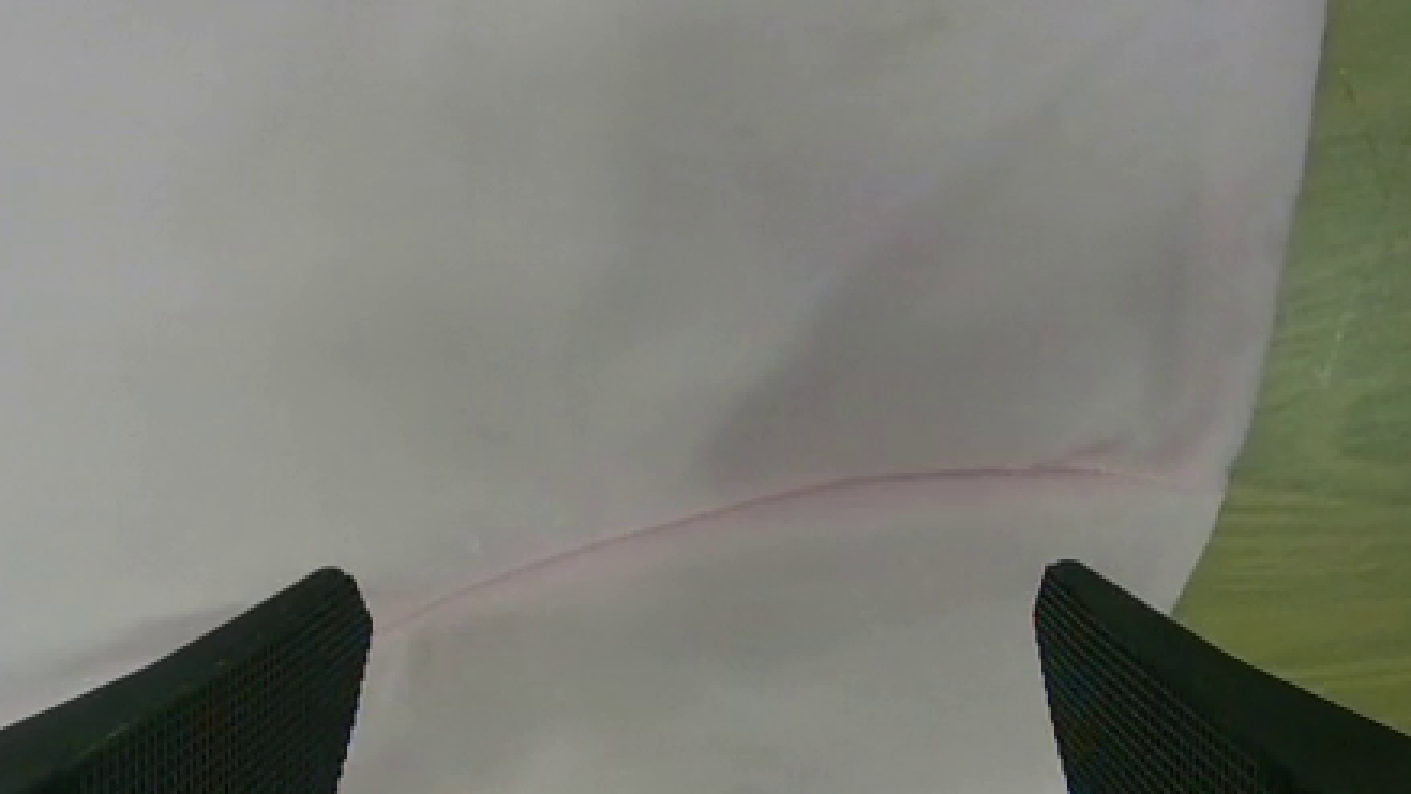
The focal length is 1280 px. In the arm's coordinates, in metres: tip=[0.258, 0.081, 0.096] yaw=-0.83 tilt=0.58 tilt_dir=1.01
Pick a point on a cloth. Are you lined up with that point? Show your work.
Cloth: pixel (638, 159)
Where the gripper would land: (783, 409)
Gap right in the picture ~ -0.025 m
Gap up in the picture ~ 0.043 m
Picture right, in the arm's axes = (cos(yaw), sin(yaw)) = (cos(-0.83), sin(-0.83)) = (0.675, -0.738)
Picture up, in the arm's axes = (-sin(yaw), cos(yaw)) = (0.738, 0.675)
Move = gap right * picture right + gap up * picture up = -0.025 * (0.675, -0.738) + 0.043 * (0.738, 0.675) = (0.015, 0.047) m
Target = tip + move = (0.258, 0.081) + (0.015, 0.047) = (0.273, 0.128) m
Distance to move = sqrt(0.015**2 + 0.047**2) = 0.049 m
Lined up (within 0.02 m)? 0.049 >= 0.02, so no
